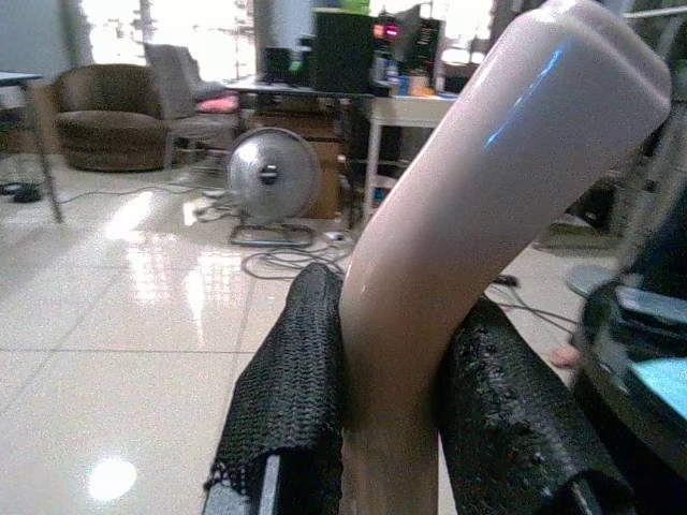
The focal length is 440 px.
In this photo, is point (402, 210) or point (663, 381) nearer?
point (402, 210)

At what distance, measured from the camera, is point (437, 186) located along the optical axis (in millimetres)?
68

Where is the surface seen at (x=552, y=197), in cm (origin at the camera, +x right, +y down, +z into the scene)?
(3.3, -0.9, 6.8)

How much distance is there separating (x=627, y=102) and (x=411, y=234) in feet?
0.12

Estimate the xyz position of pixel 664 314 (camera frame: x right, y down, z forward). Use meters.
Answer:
(0.623, 0.117, 0.841)

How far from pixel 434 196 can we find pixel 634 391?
2.644 ft

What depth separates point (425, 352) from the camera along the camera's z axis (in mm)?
71

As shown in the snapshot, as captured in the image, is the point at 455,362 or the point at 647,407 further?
the point at 647,407

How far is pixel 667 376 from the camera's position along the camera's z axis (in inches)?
28.91

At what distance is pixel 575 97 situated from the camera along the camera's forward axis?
0.06 m

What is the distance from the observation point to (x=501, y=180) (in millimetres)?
65

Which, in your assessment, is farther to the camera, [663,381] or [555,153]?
[663,381]

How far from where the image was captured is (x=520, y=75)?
2.54 inches

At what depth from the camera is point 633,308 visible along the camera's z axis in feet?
2.80

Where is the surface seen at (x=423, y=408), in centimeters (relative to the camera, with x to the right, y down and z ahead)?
(1.4, 2.7, 7.7)

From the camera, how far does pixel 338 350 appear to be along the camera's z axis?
0.07 m

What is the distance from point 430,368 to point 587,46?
0.05 m

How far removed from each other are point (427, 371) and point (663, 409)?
0.78 meters

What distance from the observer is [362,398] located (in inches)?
3.05

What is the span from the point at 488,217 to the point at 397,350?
2.6 centimetres

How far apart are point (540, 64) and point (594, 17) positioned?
0.034ft
